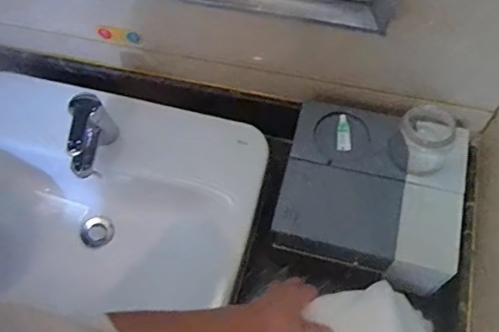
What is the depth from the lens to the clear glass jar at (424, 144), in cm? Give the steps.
Edges: (427, 104), (427, 174)
True size across the line of sight ≈ 10.1 cm
Size in pixels = 174 - 104 = 70 px
Focal length ≈ 520 px
Depth = focal length × true size / size in pixels = 520 × 10.1 / 70 = 75.0 cm
